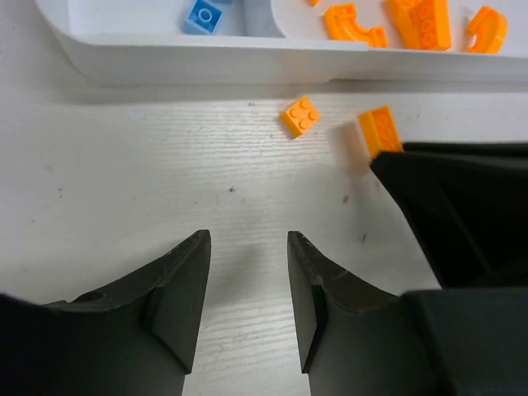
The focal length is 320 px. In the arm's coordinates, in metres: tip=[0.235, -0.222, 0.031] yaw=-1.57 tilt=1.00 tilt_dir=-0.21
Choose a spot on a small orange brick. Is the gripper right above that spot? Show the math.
Small orange brick: pixel (301, 115)
Spot straight below the gripper: (240, 236)
Offset right in the picture ≈ 0.031 m
Offset up in the picture ≈ 0.065 m
Picture right, in the arm's axes = (cos(yaw), sin(yaw)) = (cos(-1.57), sin(-1.57)) = (0.001, -1.000)
Picture up, in the arm's axes = (-sin(yaw), cos(yaw)) = (1.000, 0.001)
Move = offset right · picture right + offset up · picture up = 0.031 · (0.001, -1.000) + 0.065 · (1.000, 0.001) = (0.065, -0.031) m
New position = tip + move = (0.235, -0.222) + (0.065, -0.031) = (0.300, -0.253) m
Distance to move = √(0.065² + (-0.031)²) = 0.072 m
Lined up (within 0.02 m)? 0.072 ≥ 0.02, so no
